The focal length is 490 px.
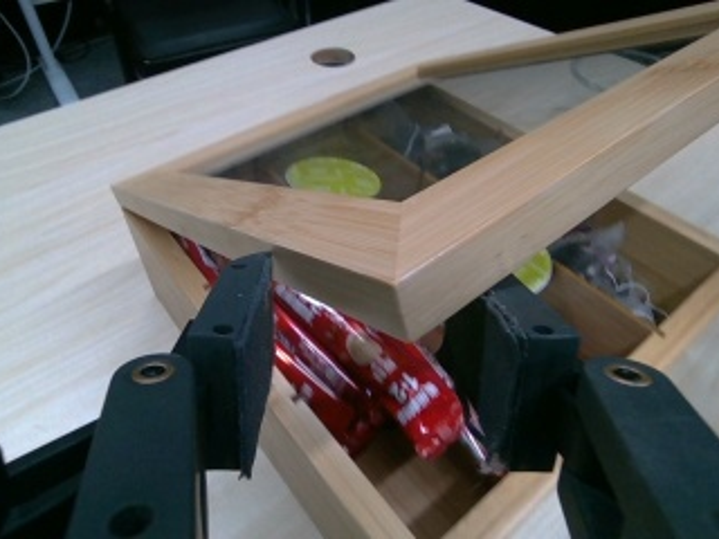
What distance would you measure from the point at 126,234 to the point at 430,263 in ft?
1.031

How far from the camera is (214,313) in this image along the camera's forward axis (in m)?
0.079

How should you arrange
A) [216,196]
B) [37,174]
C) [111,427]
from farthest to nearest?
1. [37,174]
2. [216,196]
3. [111,427]

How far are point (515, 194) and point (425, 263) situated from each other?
2.8cm

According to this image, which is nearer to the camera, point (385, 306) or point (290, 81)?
point (385, 306)

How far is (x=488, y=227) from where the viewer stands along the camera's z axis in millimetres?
91

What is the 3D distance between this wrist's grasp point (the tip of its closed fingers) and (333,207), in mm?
28

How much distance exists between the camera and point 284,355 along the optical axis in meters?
0.204

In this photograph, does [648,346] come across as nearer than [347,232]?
No

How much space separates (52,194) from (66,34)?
199.3cm

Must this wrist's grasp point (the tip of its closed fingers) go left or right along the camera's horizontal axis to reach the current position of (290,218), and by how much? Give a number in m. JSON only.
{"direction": "left", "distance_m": 0.019}

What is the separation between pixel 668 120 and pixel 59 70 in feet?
6.856

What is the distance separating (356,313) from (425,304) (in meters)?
0.016

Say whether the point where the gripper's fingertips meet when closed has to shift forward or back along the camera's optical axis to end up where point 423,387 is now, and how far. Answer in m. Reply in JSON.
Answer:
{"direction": "forward", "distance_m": 0.074}

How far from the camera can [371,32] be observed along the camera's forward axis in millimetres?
594

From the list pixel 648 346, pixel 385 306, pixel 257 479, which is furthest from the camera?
pixel 257 479

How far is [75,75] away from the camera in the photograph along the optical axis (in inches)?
70.11

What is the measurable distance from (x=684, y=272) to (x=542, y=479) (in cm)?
15.9

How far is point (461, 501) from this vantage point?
231mm

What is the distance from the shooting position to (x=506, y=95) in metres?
0.259

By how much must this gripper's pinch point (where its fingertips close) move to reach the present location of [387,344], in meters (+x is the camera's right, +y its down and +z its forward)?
(0.010, 0.023, 0.085)

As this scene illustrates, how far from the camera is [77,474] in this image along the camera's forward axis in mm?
63

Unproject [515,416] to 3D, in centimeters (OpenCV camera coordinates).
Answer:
(2.5, 2.3, 8.0)

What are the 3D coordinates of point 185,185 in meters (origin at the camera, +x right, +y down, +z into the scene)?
(-0.076, -0.037, 0.206)

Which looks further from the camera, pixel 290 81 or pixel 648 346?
pixel 290 81

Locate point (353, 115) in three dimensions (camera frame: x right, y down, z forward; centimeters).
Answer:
(-0.4, -9.8, 31.1)

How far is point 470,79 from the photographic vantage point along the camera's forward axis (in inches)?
12.40
